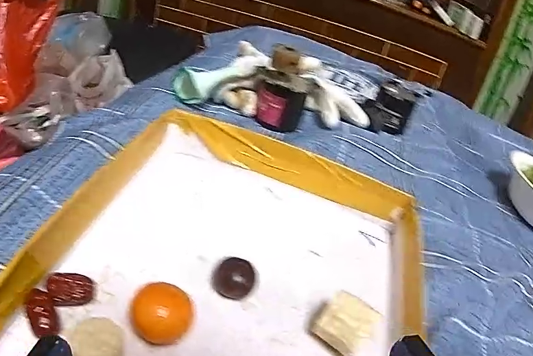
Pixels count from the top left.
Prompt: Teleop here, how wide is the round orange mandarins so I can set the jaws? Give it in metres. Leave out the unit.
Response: 0.035

